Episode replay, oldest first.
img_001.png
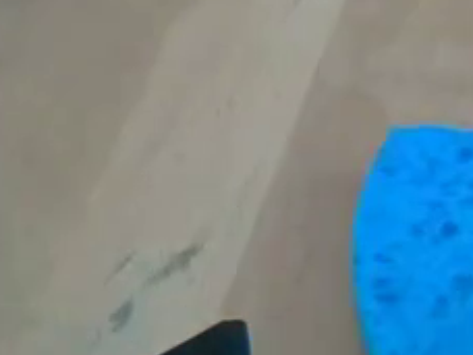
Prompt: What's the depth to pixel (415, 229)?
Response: 16 centimetres

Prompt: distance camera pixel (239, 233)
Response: 18 centimetres

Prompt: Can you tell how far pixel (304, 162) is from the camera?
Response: 18 centimetres

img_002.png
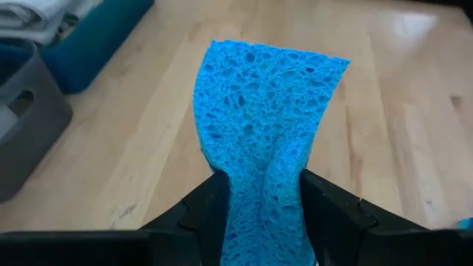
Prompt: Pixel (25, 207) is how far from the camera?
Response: 21 centimetres

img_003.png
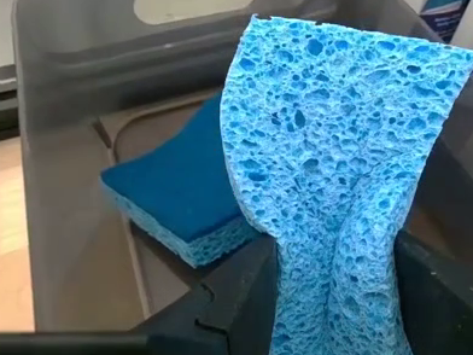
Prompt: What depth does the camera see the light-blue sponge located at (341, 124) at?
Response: 10 centimetres

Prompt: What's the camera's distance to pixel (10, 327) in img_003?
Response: 17 centimetres

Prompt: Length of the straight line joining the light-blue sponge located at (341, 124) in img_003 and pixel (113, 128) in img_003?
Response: 15 centimetres

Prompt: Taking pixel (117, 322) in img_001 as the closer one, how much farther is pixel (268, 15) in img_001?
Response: 3 centimetres

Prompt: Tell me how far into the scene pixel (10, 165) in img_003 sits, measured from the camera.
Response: 22 centimetres

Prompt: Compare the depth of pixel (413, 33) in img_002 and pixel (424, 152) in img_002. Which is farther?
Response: pixel (413, 33) in img_002

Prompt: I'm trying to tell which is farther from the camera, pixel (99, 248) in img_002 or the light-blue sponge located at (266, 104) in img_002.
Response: the light-blue sponge located at (266, 104) in img_002

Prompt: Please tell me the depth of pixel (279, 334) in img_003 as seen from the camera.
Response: 10 centimetres

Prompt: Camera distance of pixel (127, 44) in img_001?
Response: 21 centimetres

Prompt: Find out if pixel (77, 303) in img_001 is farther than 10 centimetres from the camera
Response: yes

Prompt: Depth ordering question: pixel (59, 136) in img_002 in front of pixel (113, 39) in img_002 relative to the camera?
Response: yes

